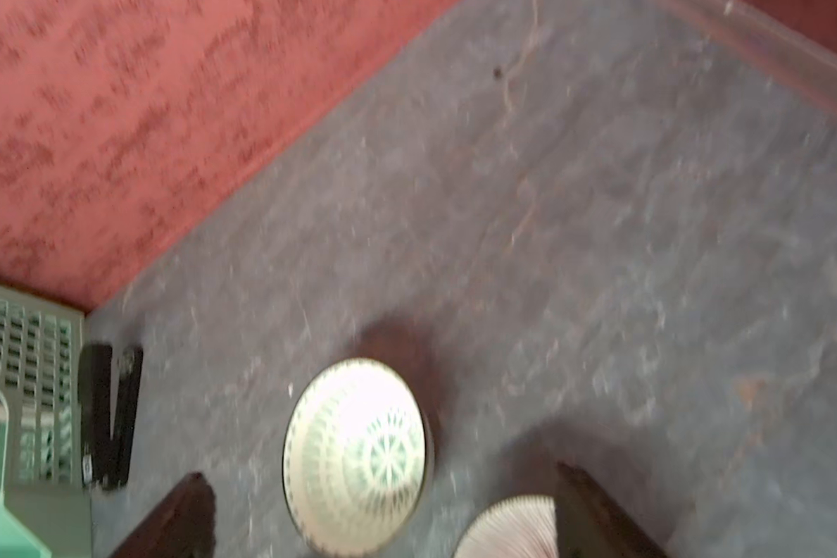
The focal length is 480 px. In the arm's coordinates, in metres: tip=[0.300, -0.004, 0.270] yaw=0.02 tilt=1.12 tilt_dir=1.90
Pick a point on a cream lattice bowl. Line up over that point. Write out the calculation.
Cream lattice bowl: at (354, 450)
Where the gripper would land: (617, 537)
Error right in the image ≈ -0.177 m
Error up in the image ≈ 0.056 m
Image right, in the arm's axes = (cos(yaw), sin(yaw)) = (cos(0.02), sin(0.02)) = (1.000, 0.020)
Image up, in the arm's axes = (-sin(yaw), cos(yaw)) = (-0.020, 1.000)
Move = error right × image right + error up × image up = -0.177 × (1.000, 0.020) + 0.056 × (-0.020, 1.000) = (-0.178, 0.052) m
Target = tip + move = (0.300, -0.004) + (-0.178, 0.052) = (0.122, 0.048) m
Distance to move = √((-0.178)² + 0.052²) = 0.185 m
Lined up before the move (within 0.02 m)? 0.185 ≥ 0.02, so no
